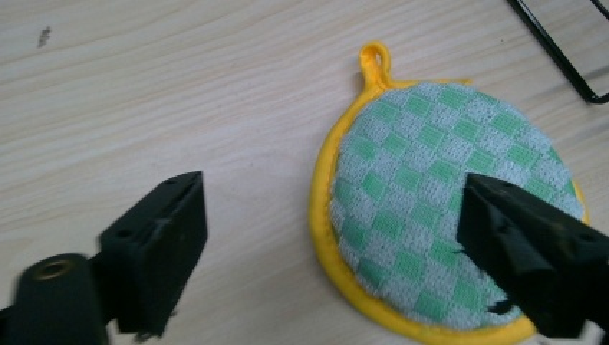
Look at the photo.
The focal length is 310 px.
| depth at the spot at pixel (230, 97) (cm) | 17.7 |
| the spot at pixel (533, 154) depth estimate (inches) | 5.2 |
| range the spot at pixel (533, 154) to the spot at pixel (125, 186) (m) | 0.195 |
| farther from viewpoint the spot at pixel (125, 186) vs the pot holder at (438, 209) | spot at pixel (125, 186) |
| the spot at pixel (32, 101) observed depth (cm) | 17.8 |
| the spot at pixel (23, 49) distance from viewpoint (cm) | 18.8 |
